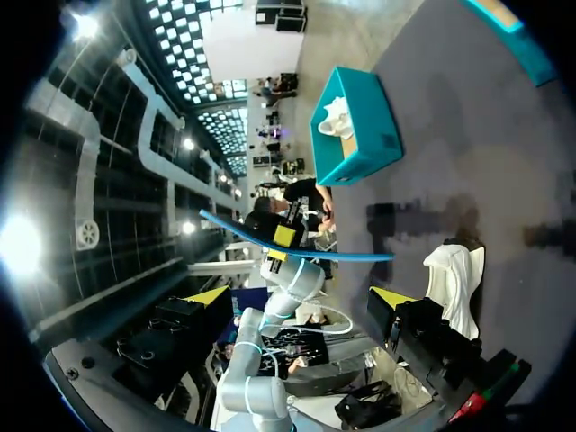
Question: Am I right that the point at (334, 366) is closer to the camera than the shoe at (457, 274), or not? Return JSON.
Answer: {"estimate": false}

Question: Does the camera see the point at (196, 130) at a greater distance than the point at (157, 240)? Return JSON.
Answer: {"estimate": true}

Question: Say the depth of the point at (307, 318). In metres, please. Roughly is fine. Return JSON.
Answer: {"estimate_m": 4.0}

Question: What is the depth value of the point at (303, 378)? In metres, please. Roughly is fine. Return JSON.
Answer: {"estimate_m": 1.9}

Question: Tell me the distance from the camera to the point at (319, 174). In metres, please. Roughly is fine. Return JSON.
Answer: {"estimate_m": 0.8}

